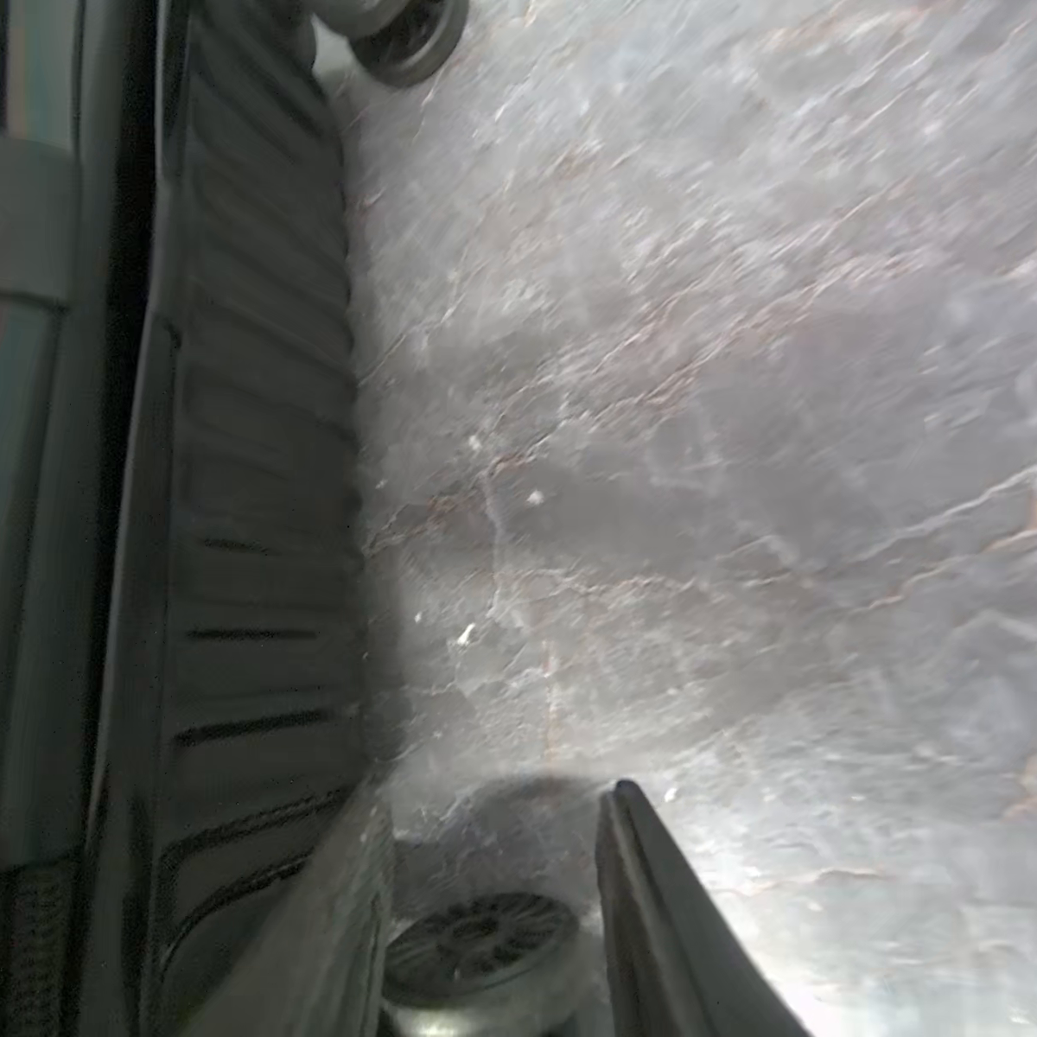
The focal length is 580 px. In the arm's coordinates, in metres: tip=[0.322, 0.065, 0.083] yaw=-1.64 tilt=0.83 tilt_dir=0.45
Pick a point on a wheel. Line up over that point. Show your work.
Wheel: at (402, 55)
Going straight down, the gripper lands at: (631, 765)
Offset right in the picture ≈ -0.076 m
Offset up in the picture ≈ 0.247 m
Picture right, in the arm's axes = (cos(yaw), sin(yaw)) = (cos(-1.64), sin(-1.64)) = (-0.069, -0.998)
Picture up, in the arm's axes = (-sin(yaw), cos(yaw)) = (0.998, -0.069)
Move = offset right × picture right + offset up × picture up = -0.076 × (-0.069, -0.998) + 0.247 × (0.998, -0.069) = (0.252, 0.059) m
New position = tip + move = (0.322, 0.065) + (0.252, 0.059) = (0.574, 0.124) m
Length of the move = √(0.252² + 0.059²) = 0.259 m
Lined up to begin with (within 0.02 m)? 0.259 ≥ 0.02, so no
